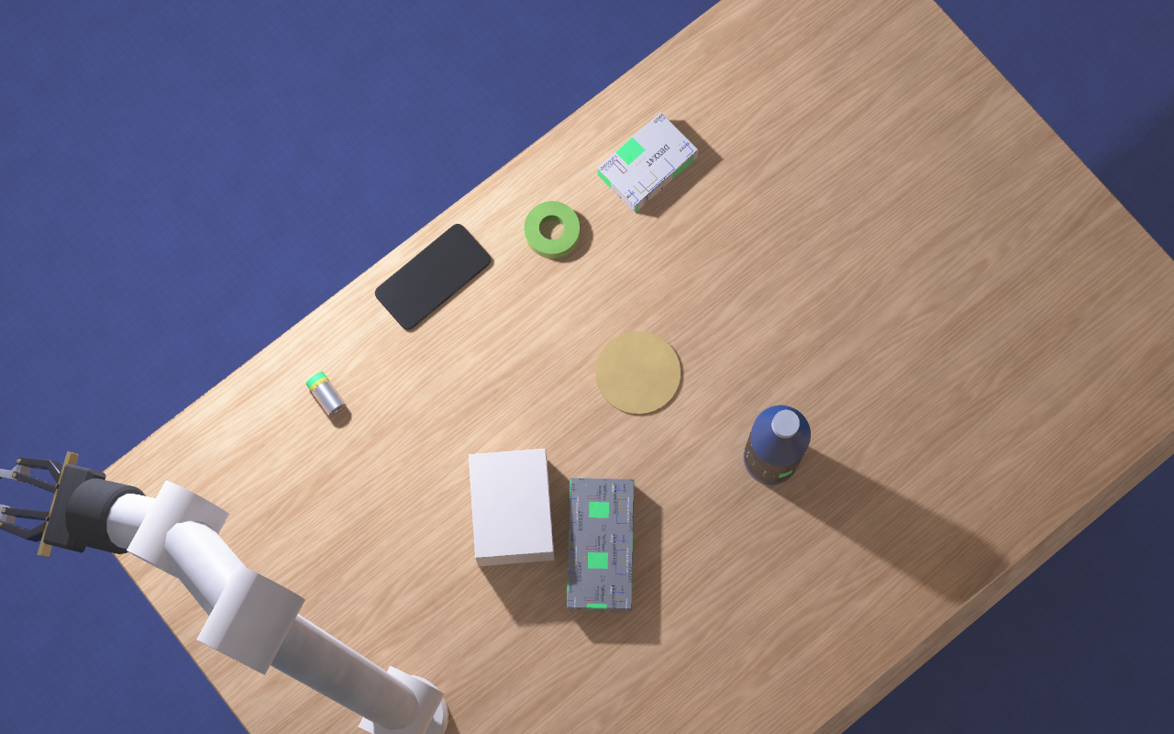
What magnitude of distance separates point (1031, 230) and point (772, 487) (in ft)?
1.525

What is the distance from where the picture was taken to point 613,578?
2375mm

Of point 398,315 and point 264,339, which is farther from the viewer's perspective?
point 264,339

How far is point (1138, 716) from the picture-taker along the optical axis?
124.53 inches

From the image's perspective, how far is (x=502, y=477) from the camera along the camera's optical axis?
2373 mm

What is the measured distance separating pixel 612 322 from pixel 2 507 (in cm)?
78.8

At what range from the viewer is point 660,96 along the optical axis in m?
2.558

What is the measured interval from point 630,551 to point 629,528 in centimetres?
2.8

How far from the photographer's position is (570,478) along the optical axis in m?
2.404

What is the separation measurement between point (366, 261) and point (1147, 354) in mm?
1384

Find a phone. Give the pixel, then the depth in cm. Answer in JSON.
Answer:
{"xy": [432, 276], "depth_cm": 249.3}

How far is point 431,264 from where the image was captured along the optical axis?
2.497 m

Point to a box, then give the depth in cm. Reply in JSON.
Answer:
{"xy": [511, 507], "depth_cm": 236.4}

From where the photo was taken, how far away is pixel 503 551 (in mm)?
2352

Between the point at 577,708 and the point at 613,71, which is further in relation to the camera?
the point at 613,71

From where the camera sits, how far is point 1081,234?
251.1 centimetres

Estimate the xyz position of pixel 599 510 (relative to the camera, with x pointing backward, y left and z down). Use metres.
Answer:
(-2.395, -0.015, 0.171)

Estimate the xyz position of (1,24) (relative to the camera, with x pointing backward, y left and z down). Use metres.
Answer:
(-3.453, 1.008, -0.590)
